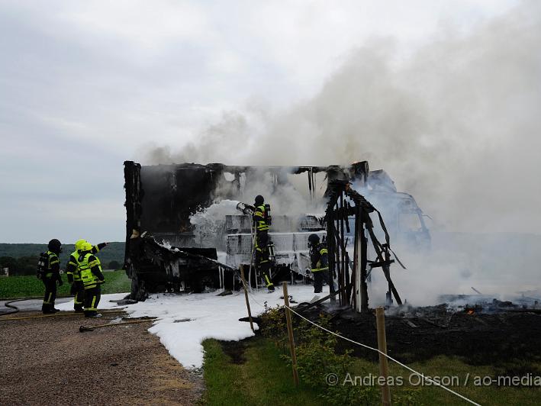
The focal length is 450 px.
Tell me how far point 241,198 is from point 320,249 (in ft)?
13.5

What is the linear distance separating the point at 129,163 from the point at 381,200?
871 cm

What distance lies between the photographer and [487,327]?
8066mm

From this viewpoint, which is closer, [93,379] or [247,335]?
[93,379]

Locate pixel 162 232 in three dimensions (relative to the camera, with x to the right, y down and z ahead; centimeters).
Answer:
(-363, 99, 1535)

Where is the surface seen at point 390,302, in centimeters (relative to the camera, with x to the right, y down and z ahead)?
(271, 226, 1026)

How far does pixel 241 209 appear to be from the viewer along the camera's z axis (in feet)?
50.8

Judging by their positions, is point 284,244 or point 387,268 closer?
point 387,268

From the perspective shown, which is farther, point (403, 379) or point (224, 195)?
point (224, 195)

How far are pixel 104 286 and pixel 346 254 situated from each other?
59.4ft

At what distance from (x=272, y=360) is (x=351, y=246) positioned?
7909mm

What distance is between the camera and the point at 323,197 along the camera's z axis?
55.1ft

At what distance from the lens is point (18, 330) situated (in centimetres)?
1062

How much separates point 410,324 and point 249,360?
10.2 ft

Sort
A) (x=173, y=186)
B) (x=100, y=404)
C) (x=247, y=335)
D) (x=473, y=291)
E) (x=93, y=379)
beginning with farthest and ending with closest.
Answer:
(x=173, y=186) → (x=473, y=291) → (x=247, y=335) → (x=93, y=379) → (x=100, y=404)

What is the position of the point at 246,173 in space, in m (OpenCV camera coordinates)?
(-0.87, -1.05, 16.23)

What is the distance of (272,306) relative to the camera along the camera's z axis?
11851 millimetres

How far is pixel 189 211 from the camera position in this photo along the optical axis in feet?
51.2

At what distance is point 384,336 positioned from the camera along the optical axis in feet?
13.4

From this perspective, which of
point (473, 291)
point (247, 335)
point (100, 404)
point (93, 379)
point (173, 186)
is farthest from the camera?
point (173, 186)

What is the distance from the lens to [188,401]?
5.52 metres

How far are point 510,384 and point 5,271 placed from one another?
43.0m

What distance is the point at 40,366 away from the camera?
23.9 feet
